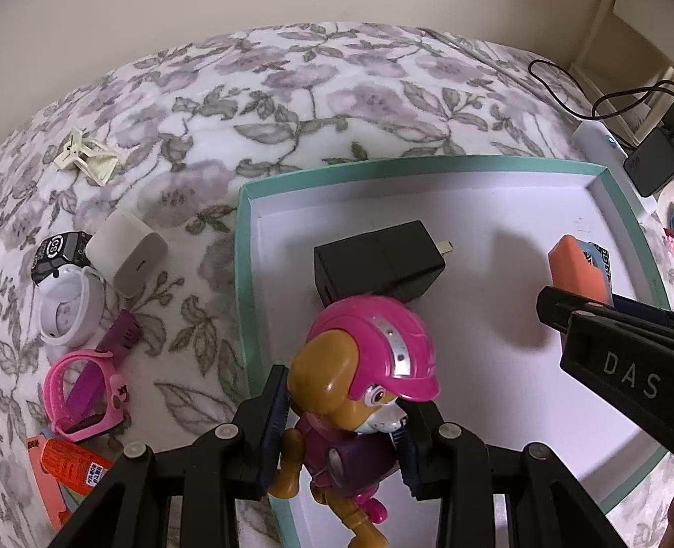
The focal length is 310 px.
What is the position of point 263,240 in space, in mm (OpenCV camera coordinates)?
(-42, -19, 173)

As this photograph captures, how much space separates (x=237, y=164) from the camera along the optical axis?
200 millimetres

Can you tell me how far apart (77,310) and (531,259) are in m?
0.310

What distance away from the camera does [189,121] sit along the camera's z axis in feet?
0.727

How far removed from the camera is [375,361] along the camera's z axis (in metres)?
0.076

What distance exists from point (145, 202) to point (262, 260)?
11.1 cm

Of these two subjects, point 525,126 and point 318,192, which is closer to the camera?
point 318,192

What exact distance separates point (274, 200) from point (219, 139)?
0.298ft

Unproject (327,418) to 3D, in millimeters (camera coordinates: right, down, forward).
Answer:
(-2, 39, 77)

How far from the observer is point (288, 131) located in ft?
0.688

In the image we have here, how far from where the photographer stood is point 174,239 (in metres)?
0.177

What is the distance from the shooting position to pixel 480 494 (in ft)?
0.159

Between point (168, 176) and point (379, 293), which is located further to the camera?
point (168, 176)

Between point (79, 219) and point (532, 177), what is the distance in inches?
14.13

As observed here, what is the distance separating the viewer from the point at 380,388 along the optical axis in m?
0.077

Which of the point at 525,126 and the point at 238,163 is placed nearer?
the point at 238,163

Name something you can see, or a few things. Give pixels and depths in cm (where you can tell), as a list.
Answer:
- pink helmet (361, 377): 7.5 cm
- teal-rimmed white tray (240, 271): 13.9 cm
- block toy (579, 269): 12.0 cm
- white ring case (67, 312)
- cream clip (87, 158)
- orange pack (67, 467)

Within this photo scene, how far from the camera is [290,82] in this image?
0.241 m
